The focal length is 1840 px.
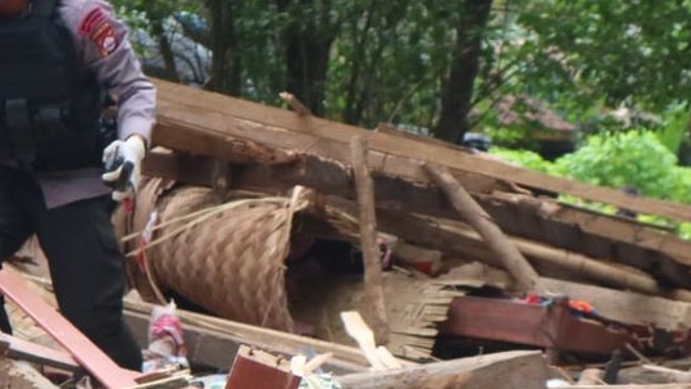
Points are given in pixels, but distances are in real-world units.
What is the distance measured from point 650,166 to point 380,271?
15044 mm

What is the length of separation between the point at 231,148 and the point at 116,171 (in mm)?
2490

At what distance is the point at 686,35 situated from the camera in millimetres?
11830

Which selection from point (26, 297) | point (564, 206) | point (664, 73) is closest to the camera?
point (26, 297)

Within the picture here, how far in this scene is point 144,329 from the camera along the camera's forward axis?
814cm

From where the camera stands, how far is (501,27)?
1281cm

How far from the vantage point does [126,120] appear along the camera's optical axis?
6267 mm

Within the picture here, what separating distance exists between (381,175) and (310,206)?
1.23 feet

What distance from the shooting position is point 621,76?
12.0m

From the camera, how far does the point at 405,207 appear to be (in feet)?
29.5

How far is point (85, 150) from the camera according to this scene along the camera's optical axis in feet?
21.0

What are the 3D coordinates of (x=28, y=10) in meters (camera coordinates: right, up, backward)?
(-1.07, 0.62, -6.23)

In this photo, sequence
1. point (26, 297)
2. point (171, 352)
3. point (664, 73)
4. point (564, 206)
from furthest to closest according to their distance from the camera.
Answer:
point (664, 73) → point (564, 206) → point (171, 352) → point (26, 297)

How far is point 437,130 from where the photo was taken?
13.1 m

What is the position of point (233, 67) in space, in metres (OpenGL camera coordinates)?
(-0.75, 0.85, -12.43)

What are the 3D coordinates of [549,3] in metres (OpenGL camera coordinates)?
(1.44, 1.35, -13.17)

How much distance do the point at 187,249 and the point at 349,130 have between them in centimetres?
98

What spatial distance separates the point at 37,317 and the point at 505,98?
26.9 feet

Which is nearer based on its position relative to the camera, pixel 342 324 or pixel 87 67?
pixel 87 67

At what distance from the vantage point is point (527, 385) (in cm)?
664

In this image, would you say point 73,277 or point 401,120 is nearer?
point 73,277

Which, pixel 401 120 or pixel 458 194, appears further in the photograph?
pixel 401 120

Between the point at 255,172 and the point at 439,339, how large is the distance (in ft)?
3.97
